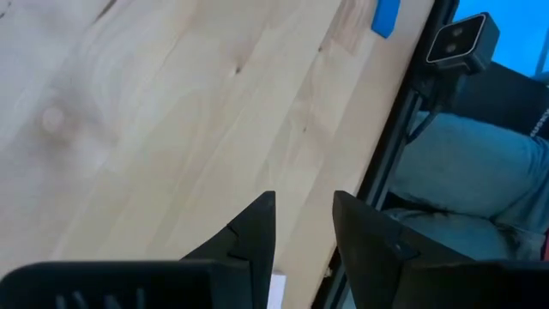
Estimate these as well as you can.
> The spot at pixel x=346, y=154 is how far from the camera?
24.7 cm.
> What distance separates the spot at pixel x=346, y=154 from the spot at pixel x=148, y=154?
15.9 cm.
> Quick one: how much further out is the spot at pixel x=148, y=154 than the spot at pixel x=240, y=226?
10.9 cm.
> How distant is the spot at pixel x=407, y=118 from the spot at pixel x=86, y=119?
26.4 cm.
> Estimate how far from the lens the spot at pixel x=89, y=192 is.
16.9 cm.
